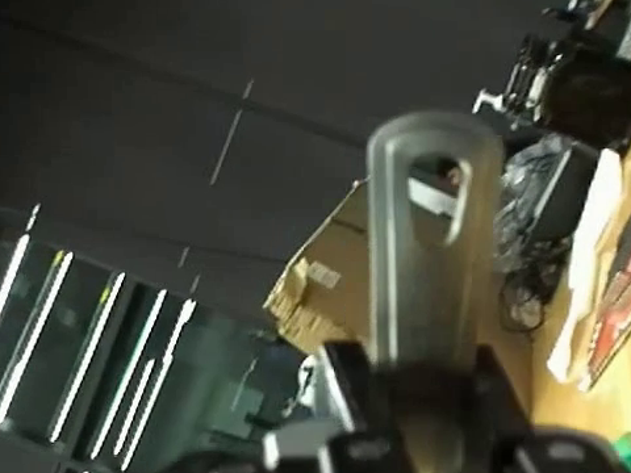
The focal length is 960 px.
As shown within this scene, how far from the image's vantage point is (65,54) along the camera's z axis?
5.22 metres

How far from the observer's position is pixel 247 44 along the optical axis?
5189 mm

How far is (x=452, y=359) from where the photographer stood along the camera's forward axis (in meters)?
0.15

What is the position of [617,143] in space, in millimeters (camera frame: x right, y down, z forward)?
(393, -119, 1314)

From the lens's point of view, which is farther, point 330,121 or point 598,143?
point 330,121

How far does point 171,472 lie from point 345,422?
34 millimetres

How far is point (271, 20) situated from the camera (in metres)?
5.20

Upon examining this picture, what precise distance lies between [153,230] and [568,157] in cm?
391.5

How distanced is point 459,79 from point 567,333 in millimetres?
4077

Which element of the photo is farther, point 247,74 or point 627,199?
point 247,74

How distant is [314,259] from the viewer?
134.2 cm

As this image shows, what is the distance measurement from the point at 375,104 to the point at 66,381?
2221 mm

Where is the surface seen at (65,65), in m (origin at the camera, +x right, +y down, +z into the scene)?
(-1.356, -0.925, 5.217)

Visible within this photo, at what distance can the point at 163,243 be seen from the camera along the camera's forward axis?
16.923 feet

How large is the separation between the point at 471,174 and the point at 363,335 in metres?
1.08

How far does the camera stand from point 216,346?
5.16m

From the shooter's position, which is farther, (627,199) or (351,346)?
(627,199)

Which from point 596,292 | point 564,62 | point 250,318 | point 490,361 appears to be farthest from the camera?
point 250,318

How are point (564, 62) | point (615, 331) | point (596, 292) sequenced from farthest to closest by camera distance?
point (564, 62) → point (596, 292) → point (615, 331)

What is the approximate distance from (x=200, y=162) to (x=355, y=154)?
82.2 centimetres

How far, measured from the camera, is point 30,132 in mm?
5199

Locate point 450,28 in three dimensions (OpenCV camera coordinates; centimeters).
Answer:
(68.6, -106.9, 516.2)

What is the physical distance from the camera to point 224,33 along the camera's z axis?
17.055 feet
